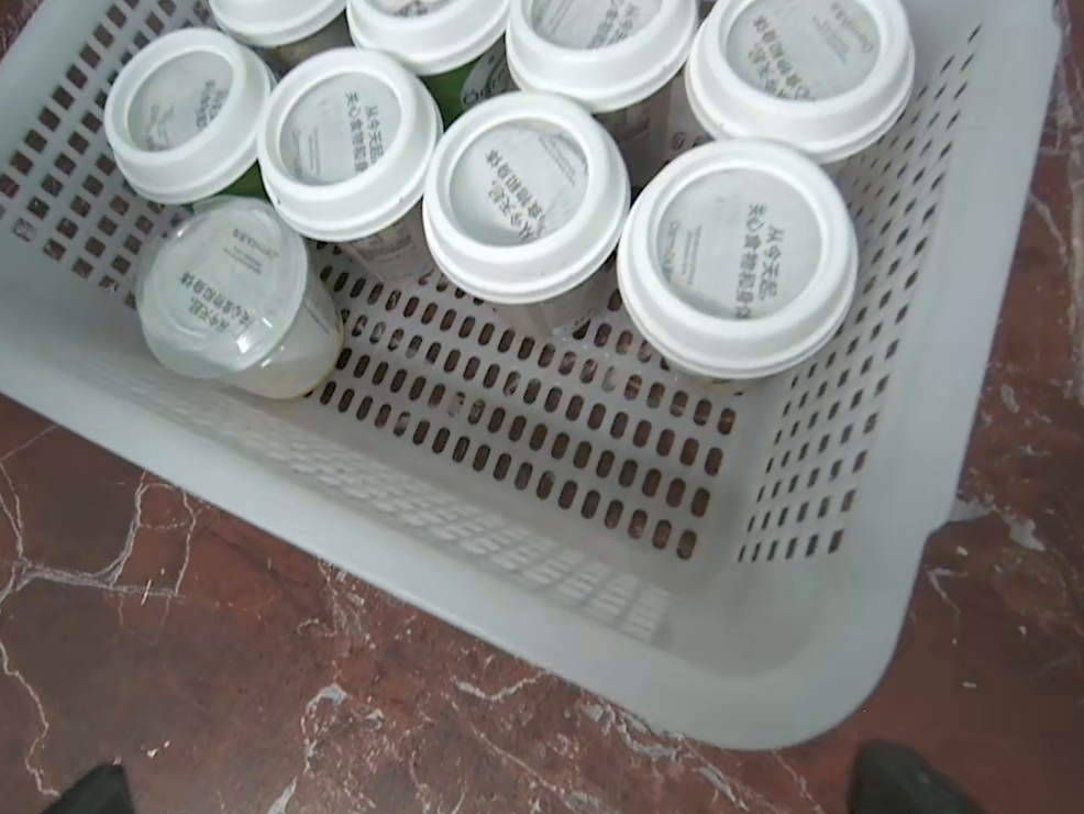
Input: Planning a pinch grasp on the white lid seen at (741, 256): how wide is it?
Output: Maybe 69 mm.
